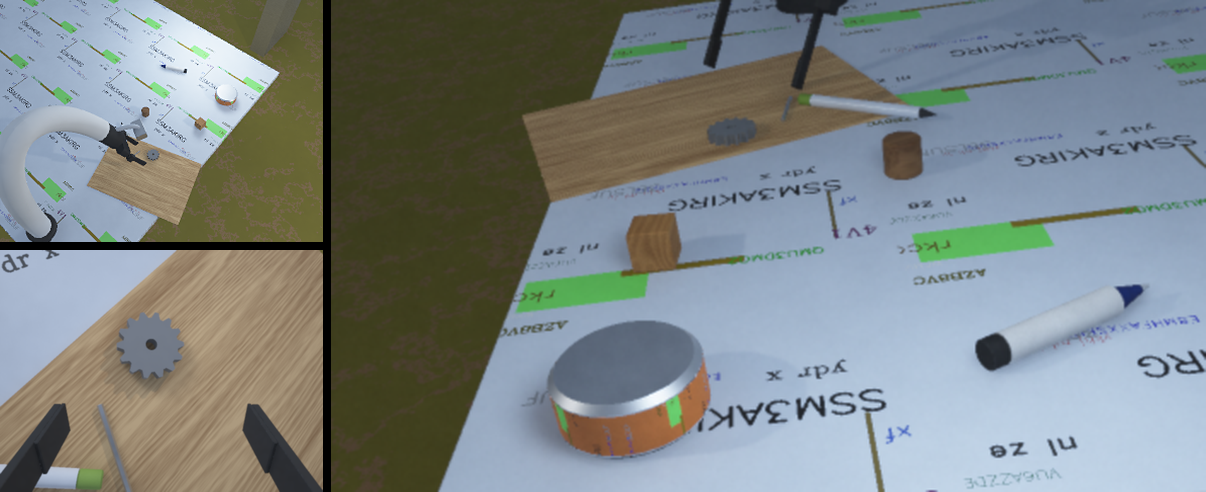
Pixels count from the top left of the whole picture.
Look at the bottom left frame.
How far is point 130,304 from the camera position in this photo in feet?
0.506

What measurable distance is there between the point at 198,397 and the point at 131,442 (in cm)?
5.4

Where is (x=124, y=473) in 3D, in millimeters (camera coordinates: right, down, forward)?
(-22, 62, 136)

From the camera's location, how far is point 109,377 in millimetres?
145

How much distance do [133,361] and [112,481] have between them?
74 millimetres

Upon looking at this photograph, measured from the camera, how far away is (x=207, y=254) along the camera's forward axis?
0.562 feet

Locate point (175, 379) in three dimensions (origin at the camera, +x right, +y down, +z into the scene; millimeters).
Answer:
(9, 6, 153)

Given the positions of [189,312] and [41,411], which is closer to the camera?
[41,411]

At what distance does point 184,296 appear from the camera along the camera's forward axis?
0.163 m

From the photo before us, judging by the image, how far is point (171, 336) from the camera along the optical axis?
14.7 cm

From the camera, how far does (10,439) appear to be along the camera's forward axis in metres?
0.129

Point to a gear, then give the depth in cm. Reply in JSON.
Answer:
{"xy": [154, 336], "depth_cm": 14.5}

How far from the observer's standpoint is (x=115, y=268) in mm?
158

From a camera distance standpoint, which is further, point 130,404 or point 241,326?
point 241,326

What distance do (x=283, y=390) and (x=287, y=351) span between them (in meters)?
0.031

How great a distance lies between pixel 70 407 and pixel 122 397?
0.032m

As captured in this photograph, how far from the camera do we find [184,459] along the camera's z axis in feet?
0.485

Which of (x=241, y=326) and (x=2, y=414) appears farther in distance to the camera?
(x=241, y=326)
